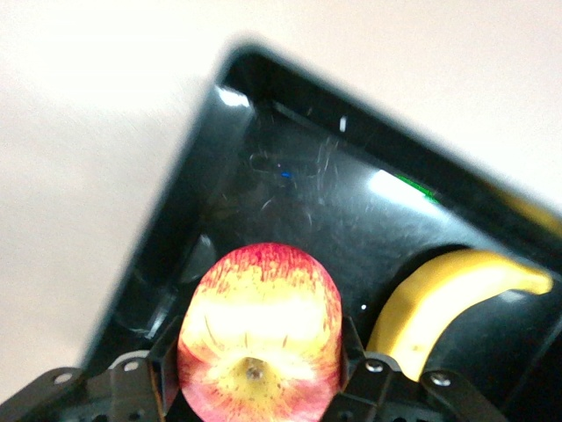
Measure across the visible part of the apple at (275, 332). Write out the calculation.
True span ≈ 6.2 cm
Endpoints: (179, 332), (342, 332)
Apparent span = 342 - 179 = 163 px
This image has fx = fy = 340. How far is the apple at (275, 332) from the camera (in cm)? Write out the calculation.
Depth = focal length × true span / apparent span = 340 × 6.2 / 163 = 12.9 cm
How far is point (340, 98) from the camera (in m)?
0.17
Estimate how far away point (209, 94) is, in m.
0.16
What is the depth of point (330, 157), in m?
0.26
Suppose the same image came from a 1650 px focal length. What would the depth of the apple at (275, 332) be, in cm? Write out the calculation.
Depth = focal length × true span / apparent span = 1650 × 6.2 / 163 = 62.8 cm
